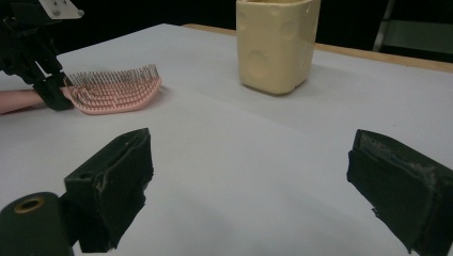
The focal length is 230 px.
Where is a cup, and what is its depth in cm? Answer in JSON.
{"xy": [278, 43], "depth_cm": 25.8}
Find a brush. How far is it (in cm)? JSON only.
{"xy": [114, 91], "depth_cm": 31.2}
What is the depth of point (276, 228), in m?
0.16
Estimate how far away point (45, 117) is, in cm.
30.3
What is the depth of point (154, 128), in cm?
26.6
